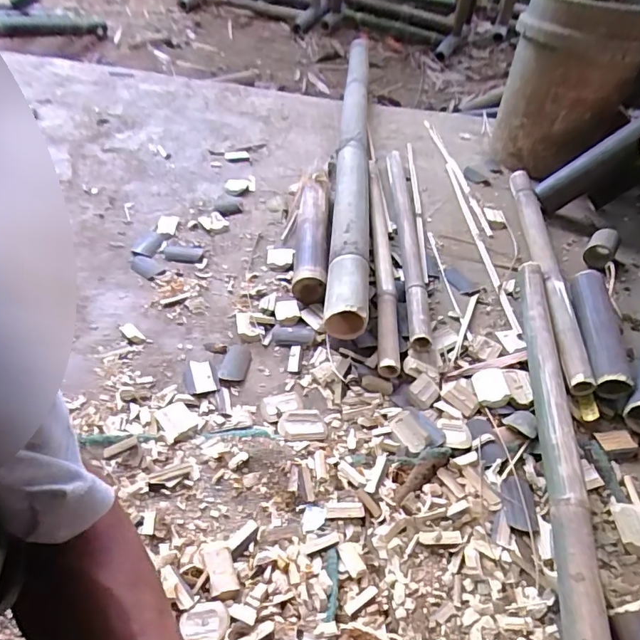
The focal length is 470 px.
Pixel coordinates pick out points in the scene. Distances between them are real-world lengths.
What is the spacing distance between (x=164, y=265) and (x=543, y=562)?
2.432 ft

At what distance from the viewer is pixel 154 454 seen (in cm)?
59.0

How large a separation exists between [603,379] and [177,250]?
0.743 meters

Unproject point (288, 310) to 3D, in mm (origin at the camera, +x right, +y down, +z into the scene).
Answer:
(-54, -15, 804)

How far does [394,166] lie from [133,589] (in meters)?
1.033

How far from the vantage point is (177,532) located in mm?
532

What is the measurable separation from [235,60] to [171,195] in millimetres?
1161

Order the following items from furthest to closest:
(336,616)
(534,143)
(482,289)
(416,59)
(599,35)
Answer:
(416,59), (534,143), (599,35), (482,289), (336,616)

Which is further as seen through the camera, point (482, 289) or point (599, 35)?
point (599, 35)

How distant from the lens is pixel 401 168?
1.124 m

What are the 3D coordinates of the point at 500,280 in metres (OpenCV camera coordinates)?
(0.339, -0.072, 0.903)

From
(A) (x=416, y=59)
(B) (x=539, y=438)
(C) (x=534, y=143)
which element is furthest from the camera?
(A) (x=416, y=59)

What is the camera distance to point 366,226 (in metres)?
0.895

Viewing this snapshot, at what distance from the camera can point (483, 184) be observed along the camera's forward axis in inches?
45.65

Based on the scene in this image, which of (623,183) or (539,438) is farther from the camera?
(623,183)

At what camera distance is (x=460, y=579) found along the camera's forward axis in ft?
1.713

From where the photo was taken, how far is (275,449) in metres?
0.606

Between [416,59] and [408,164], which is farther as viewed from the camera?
[416,59]

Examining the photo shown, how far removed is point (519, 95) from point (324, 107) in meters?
0.571

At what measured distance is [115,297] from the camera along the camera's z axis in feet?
2.606

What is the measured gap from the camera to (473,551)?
1.778ft

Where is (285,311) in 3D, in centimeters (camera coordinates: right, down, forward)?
(-5.8, -1.3, 80.2)

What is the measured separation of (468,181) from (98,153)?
85.6 centimetres
